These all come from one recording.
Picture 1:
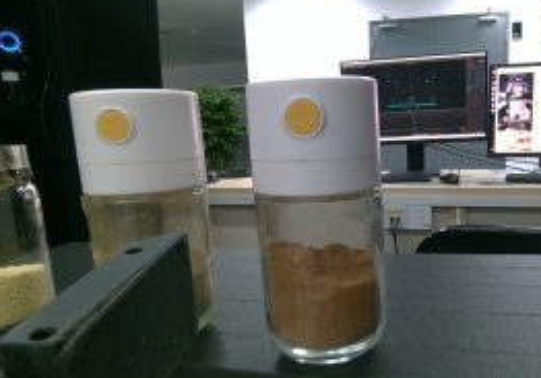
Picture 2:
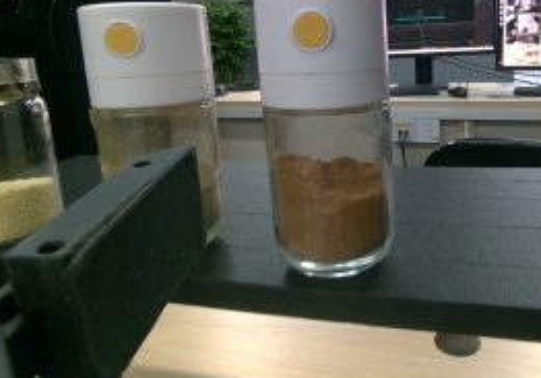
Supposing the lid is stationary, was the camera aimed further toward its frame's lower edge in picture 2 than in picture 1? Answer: yes
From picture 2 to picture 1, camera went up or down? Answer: up
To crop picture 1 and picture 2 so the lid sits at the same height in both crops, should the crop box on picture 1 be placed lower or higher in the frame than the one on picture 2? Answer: lower
